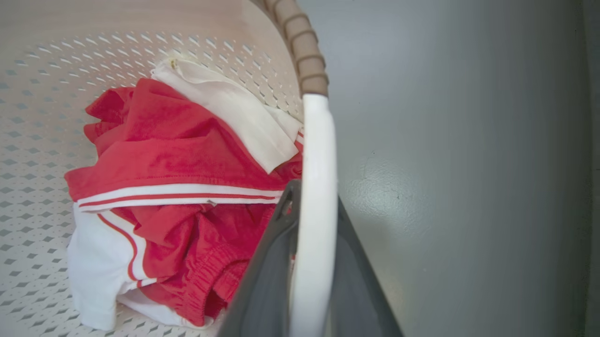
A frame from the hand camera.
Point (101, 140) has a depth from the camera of 19.0 cm.
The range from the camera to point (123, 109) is 19.7 cm.
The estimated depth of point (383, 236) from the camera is 19.3 cm.
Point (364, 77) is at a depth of 21.1 cm.
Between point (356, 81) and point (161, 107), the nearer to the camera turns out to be point (161, 107).
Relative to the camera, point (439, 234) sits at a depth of 18.5 cm.
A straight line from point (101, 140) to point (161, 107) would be 8.1 cm long.
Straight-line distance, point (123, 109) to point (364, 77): 21.8 cm.
